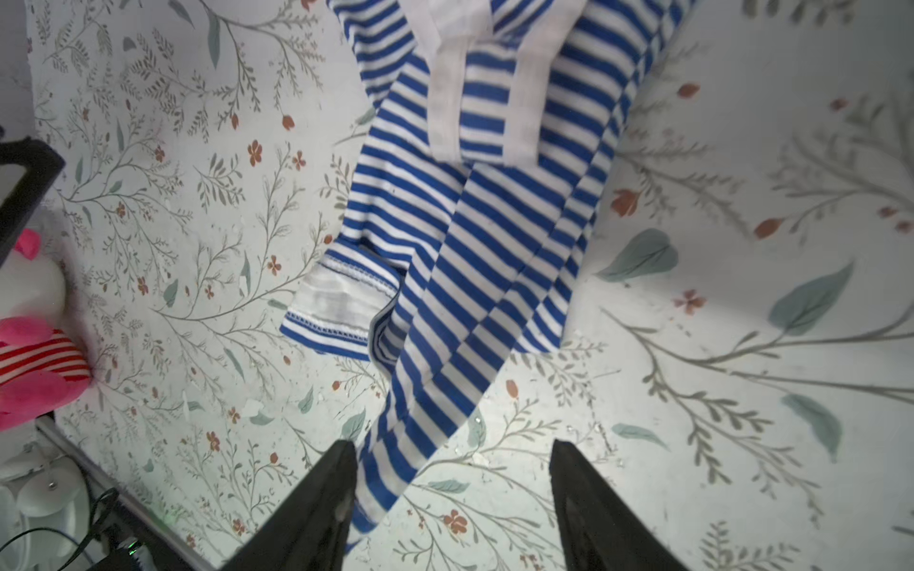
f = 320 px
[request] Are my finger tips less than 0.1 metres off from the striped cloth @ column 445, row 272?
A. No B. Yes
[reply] B.
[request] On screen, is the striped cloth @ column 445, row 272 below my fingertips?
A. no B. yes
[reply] A.
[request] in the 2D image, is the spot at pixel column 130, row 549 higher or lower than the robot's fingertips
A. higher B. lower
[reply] B.
